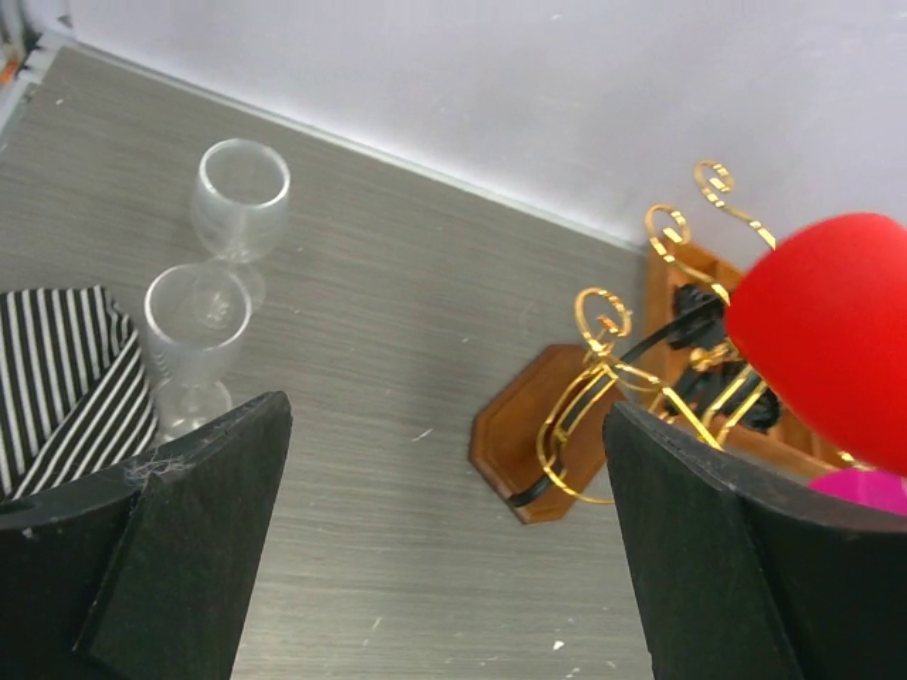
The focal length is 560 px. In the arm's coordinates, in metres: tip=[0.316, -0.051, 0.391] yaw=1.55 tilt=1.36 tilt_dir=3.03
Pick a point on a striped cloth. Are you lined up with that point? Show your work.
Striped cloth: at (77, 411)
Where the gripper would land if it went straight down: (266, 545)
Gap right in the picture ≈ -0.157 m
Gap up in the picture ≈ 0.084 m
Picture right, in the arm's axes = (cos(yaw), sin(yaw)) = (cos(1.55), sin(1.55)) = (0.021, 1.000)
Picture up, in the arm's axes = (-sin(yaw), cos(yaw)) = (-1.000, 0.021)
Move = gap right × picture right + gap up × picture up = -0.157 × (0.021, 1.000) + 0.084 × (-1.000, 0.021) = (-0.087, -0.155) m
New position = tip + move = (0.316, -0.051) + (-0.087, -0.155) = (0.229, -0.206) m
Length of the move = √((-0.087)² + (-0.155)²) = 0.178 m
Lined up (within 0.02 m)? 0.178 ≥ 0.02, so no
